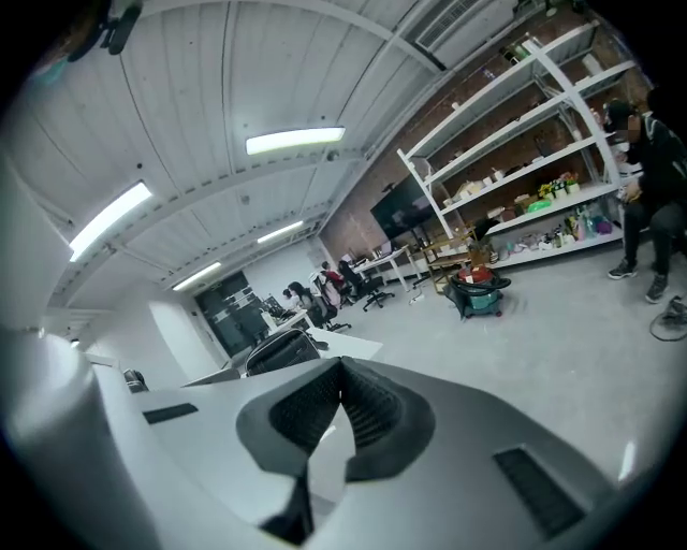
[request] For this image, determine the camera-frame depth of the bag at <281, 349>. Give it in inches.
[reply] Depth: 20.1 inches.
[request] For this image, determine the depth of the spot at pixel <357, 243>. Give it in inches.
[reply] Depth: 168.8 inches.
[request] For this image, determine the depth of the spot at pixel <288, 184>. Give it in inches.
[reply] Depth: 103.5 inches.
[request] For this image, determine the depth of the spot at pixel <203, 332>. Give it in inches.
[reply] Depth: 137.5 inches.
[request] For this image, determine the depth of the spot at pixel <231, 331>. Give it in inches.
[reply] Depth: 159.0 inches.
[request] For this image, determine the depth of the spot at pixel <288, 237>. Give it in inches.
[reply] Depth: 190.8 inches.
